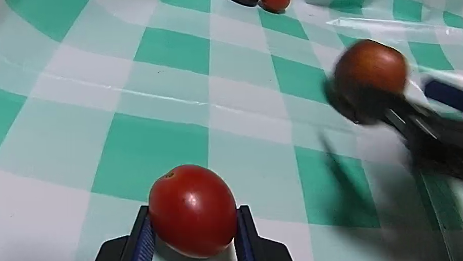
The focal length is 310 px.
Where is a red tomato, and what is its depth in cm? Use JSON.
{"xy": [192, 206], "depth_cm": 10.6}
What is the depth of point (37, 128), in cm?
15.6
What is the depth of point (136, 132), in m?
0.172
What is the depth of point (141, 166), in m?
0.158
